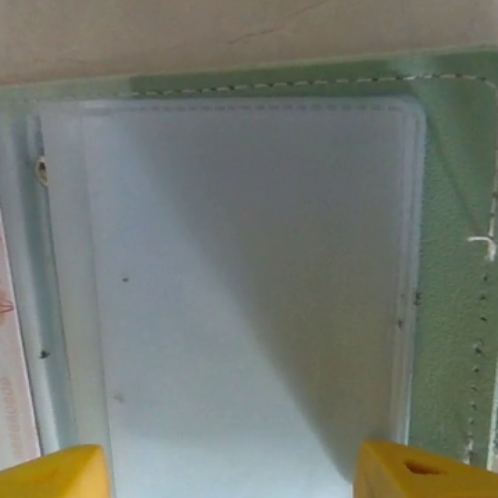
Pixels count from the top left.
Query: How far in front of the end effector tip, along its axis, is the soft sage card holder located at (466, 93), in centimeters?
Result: 1.2
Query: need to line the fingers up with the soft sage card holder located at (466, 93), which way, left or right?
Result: right
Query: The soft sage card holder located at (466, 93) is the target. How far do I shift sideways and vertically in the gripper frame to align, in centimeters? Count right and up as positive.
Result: (3.3, 6.1)
